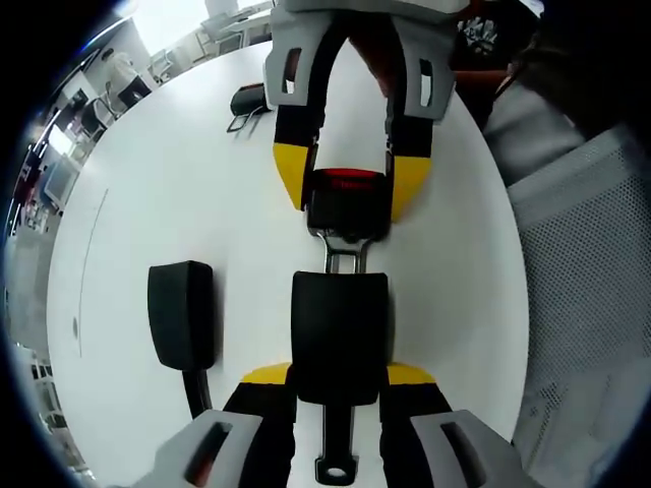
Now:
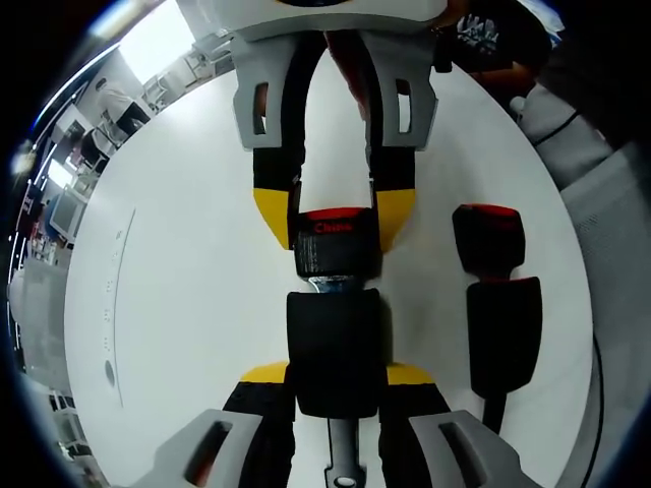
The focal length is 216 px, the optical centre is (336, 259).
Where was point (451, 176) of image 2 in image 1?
[339, 160]
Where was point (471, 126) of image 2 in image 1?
hidden
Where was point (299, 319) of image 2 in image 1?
moved
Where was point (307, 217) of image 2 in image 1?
moved
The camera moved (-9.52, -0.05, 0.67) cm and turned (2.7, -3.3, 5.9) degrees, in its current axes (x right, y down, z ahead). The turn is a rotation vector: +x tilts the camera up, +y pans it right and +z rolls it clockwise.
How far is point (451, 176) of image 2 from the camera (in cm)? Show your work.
In image 1: (339, 160)
Lens distortion: too large to triangulate
Estimated depth ≈ 15.8 cm
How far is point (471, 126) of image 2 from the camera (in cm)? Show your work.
In image 1: hidden, so can't triangulate
Estimated depth ≈ 17.7 cm
